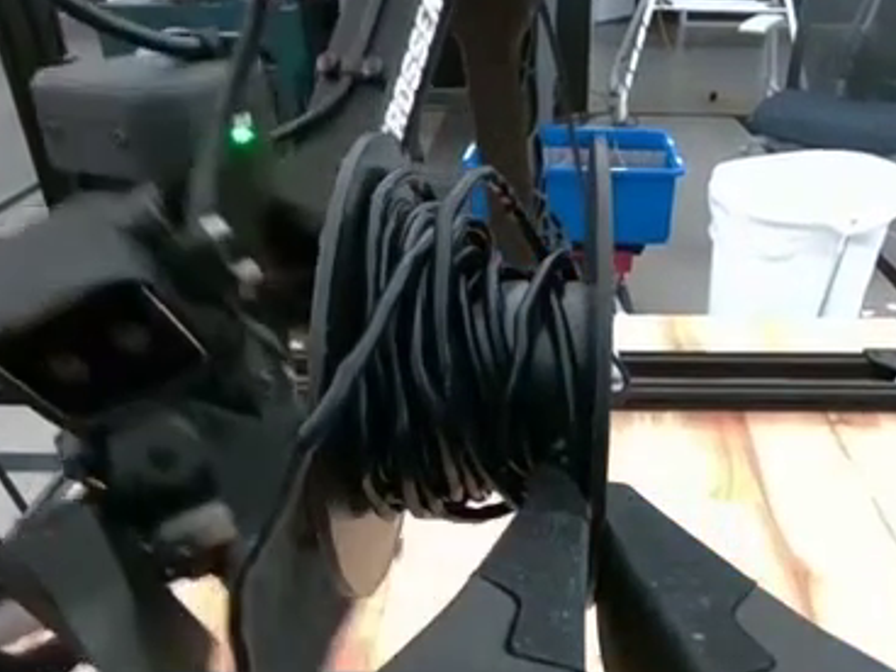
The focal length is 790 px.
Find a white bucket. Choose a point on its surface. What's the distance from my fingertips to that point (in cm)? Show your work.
Where the fingertips would meet: at (591, 509), depth ~ 10.9 cm
White bucket: at (807, 203), depth ~ 166.7 cm
Ahead = object depth - fingertip depth = 166.7 - 10.9 = 155.8 cm
Right of the fingertips ~ 60.9 cm
Down from the fingertips ~ -38.4 cm
Total distance = sqrt(ahead**2 + right**2 + down**2) = sqrt(155.8**2 + 60.9**2 + (-38.4)**2) = 171.6 cm
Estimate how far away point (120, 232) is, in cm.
19.6
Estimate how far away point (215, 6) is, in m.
2.111
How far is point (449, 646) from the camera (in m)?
0.062
